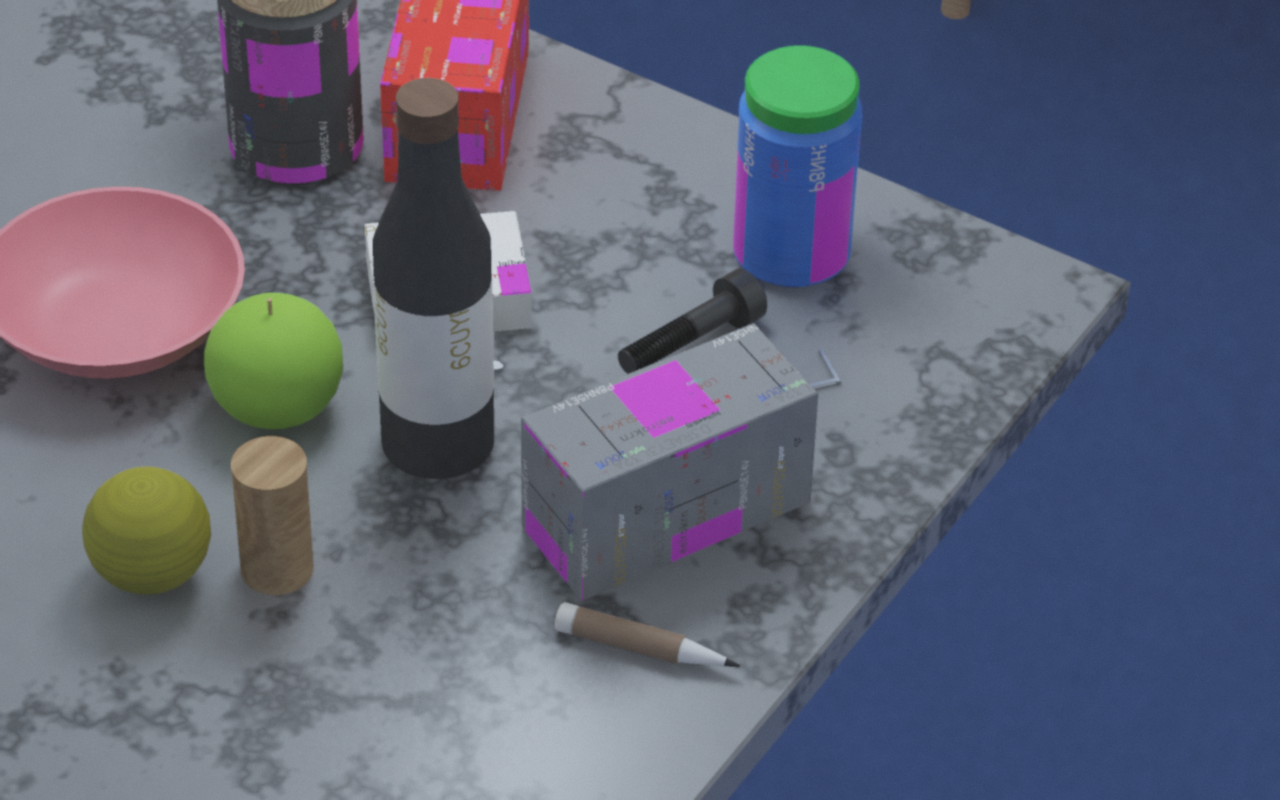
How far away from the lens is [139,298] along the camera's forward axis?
1914 mm

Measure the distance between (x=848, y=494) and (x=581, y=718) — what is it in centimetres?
20.8

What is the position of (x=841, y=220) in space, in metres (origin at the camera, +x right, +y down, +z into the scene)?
(0.110, -0.098, 1.908)

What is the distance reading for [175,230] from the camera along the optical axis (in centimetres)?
192.4

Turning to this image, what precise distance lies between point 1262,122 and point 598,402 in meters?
1.740

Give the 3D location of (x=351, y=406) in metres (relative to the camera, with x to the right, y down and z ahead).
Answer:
(-0.154, 0.003, 1.861)

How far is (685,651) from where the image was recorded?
1723 millimetres

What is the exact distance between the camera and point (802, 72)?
6.143 feet

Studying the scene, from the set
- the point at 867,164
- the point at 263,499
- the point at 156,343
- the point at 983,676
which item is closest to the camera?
the point at 263,499

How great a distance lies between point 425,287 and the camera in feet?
5.674

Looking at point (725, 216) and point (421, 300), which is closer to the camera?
point (421, 300)

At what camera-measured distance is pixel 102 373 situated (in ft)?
6.017

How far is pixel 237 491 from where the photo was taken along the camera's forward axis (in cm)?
172.1

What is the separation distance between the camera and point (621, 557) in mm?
1756

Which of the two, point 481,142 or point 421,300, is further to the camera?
point 481,142

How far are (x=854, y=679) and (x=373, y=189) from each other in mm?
966

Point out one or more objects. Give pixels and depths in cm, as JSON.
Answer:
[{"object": "marker", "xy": [635, 637], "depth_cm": 172.7}, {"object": "bolt", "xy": [726, 305], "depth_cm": 189.2}]

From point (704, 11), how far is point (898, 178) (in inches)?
12.20
